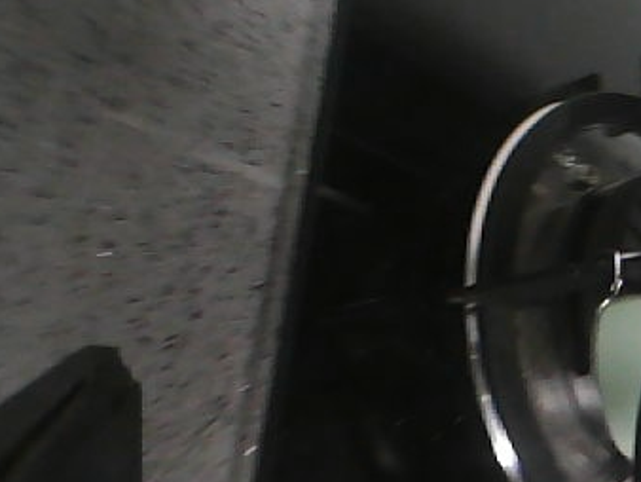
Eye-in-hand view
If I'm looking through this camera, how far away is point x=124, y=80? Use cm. Roughly 25.3 cm from the viewpoint.
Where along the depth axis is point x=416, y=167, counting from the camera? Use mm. Depth: 304 mm.
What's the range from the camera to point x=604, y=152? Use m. The depth is 0.328 m.
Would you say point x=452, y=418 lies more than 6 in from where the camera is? yes
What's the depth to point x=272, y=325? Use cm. It's 26.4 cm away.
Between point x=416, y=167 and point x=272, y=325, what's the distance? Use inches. Best guess: 3.0 in.
